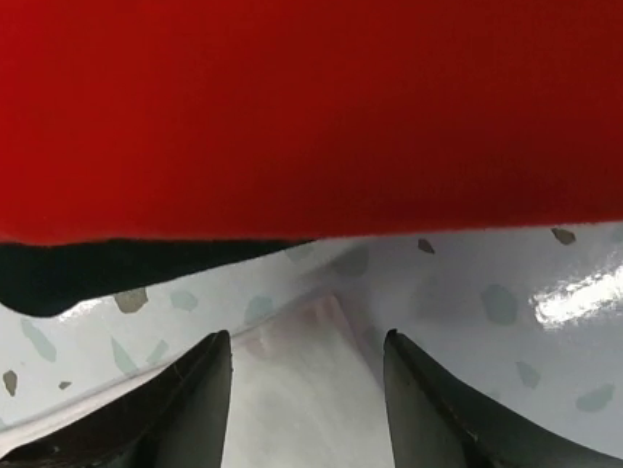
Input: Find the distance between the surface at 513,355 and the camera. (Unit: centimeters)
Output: Close to 15.4 centimeters.
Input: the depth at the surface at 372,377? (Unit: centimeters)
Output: Somewhere near 16.6 centimeters.
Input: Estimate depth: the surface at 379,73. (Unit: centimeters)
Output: I'd estimate 6.9 centimeters.
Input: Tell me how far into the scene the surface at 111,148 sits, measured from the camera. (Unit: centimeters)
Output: Somewhere near 8.4 centimeters.
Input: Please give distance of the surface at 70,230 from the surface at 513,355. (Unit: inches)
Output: Approximately 4.6 inches.
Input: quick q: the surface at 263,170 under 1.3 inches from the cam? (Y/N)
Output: N.
